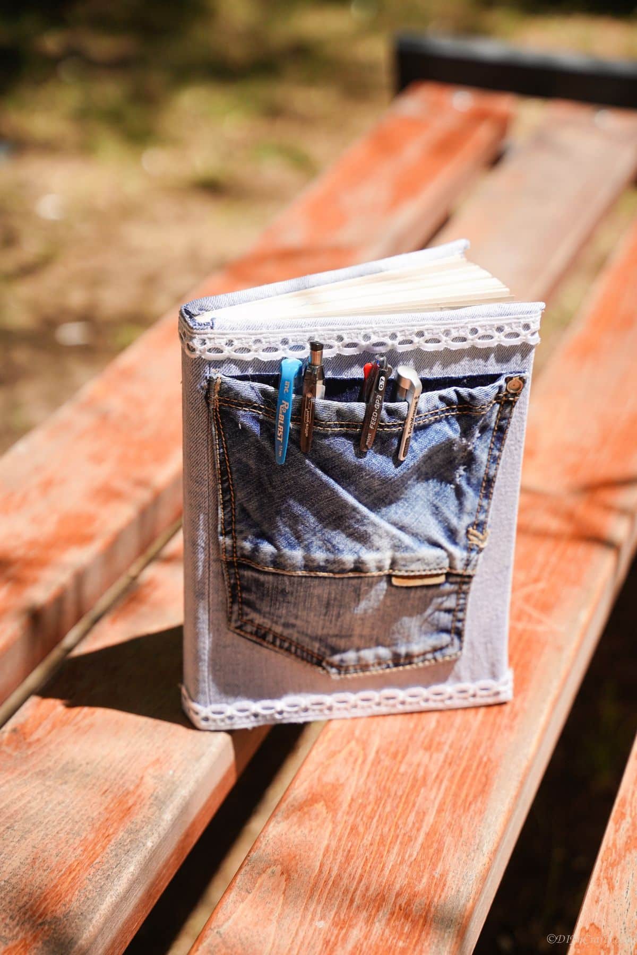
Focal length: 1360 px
Prompt: How far off is the denim fabric book cover near 344,513 from the white lace trim along bottom edge near 345,705? Give it in m. Round it.
Response: 0.13 m.

Prompt: For a two-finger grasp, how wide is the white lace trim near 363,338? Give it in m. Round it.
Response: 0.01 m.

Prompt: Grasp planning: width of the denim fabric book cover? Give it in m. Round it.
Response: 0.17 m.

Prompt: What does the black pen near 311,393 measure across? Give it in m. Round it.
Response: 0.01 m.

Prompt: Estimate the physical length of the denim fabric book cover from the picture. Give it in m. Round it.
Response: 0.24 m.

